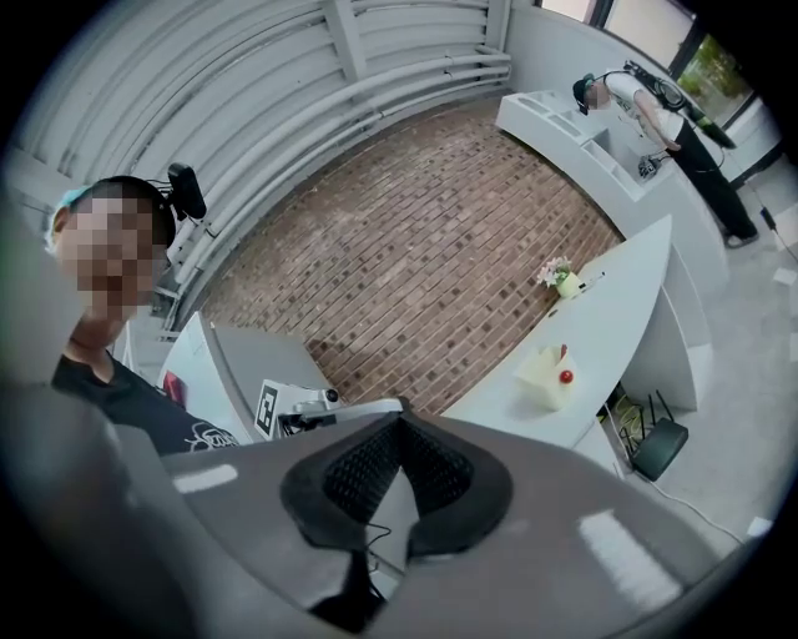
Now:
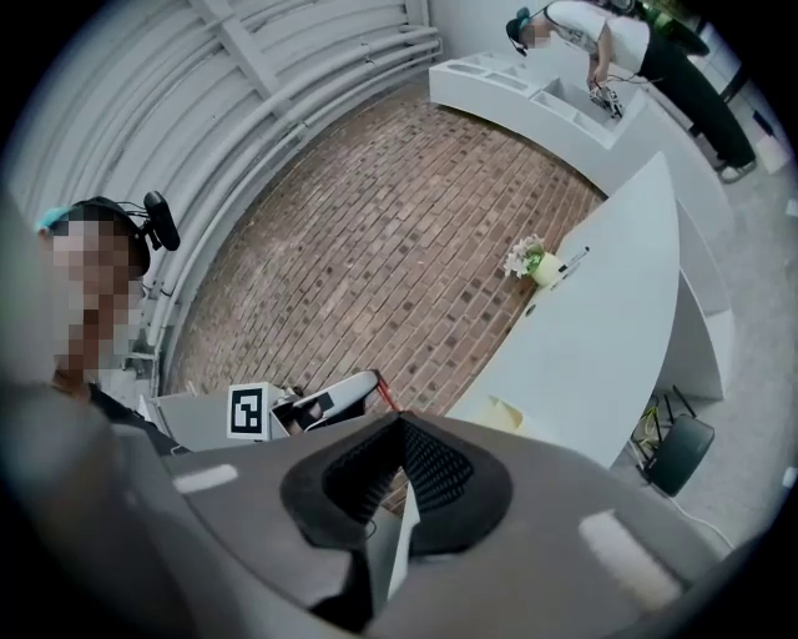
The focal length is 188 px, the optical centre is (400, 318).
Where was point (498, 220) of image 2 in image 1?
[536, 239]
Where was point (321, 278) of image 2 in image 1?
[382, 253]
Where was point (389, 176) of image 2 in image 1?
[453, 182]
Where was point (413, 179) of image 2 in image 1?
[473, 189]
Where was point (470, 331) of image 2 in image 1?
[502, 322]
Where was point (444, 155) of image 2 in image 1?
[501, 176]
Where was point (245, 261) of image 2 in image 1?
[303, 222]
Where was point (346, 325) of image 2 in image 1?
[399, 296]
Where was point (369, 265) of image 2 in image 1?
[428, 251]
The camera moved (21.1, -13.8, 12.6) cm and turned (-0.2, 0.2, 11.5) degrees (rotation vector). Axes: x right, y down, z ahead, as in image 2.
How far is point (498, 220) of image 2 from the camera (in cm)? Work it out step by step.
In image 1: (536, 239)
Lens distortion: too large to triangulate
Depth by eye ≈ 77.5 cm
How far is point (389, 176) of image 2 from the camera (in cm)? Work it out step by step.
In image 1: (453, 182)
Lens distortion: too large to triangulate
Depth by eye ≈ 87.6 cm
